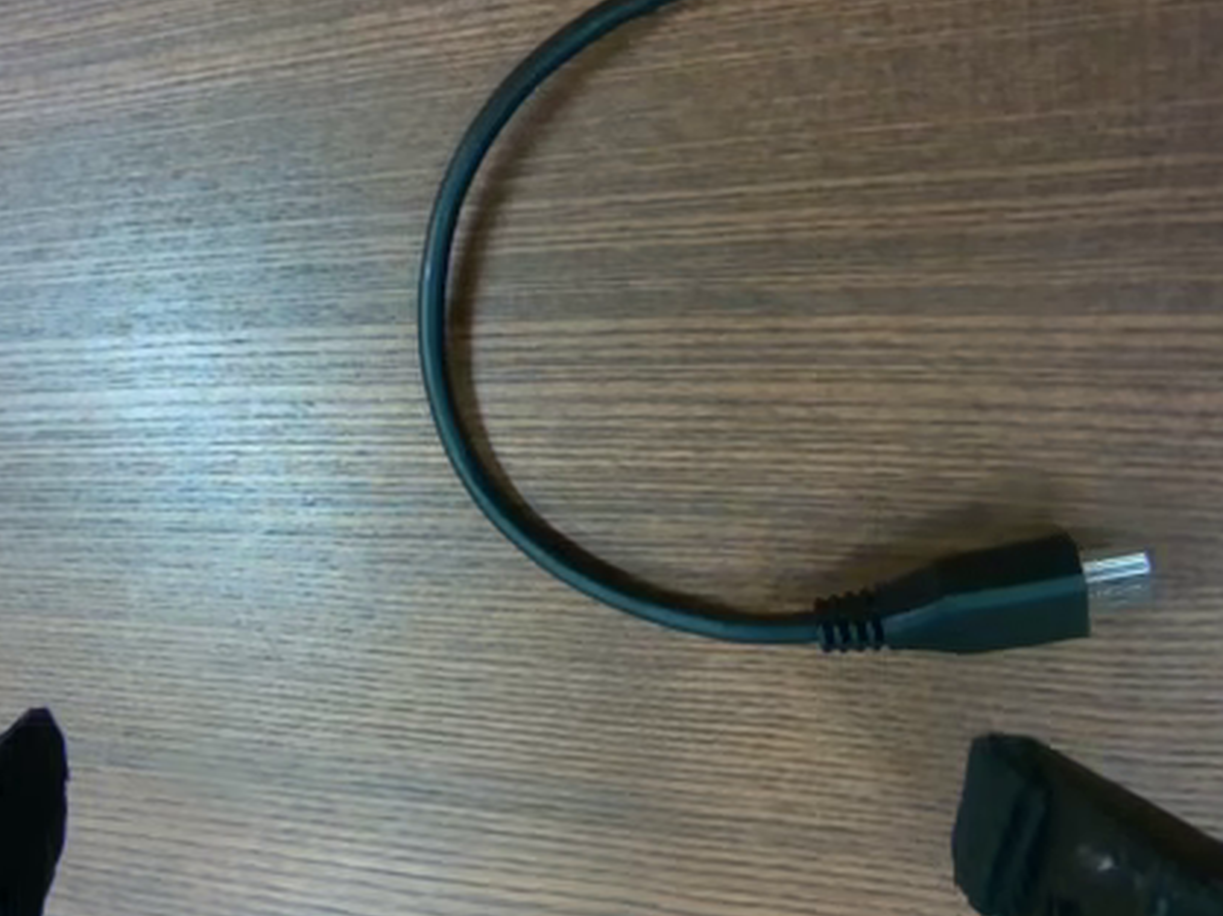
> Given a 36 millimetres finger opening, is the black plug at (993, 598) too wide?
no
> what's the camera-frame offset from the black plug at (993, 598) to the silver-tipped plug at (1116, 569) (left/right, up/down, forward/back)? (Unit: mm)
right 25 millimetres, up 4 millimetres, forward 7 millimetres
